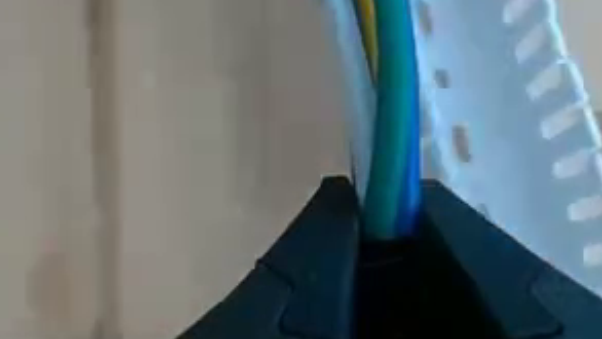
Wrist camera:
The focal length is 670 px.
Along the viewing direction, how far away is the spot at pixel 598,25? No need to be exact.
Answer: 25 centimetres
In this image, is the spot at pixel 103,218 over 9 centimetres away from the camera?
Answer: Yes
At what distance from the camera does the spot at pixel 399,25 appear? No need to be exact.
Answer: 10 centimetres
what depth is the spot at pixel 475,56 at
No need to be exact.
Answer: 24 centimetres
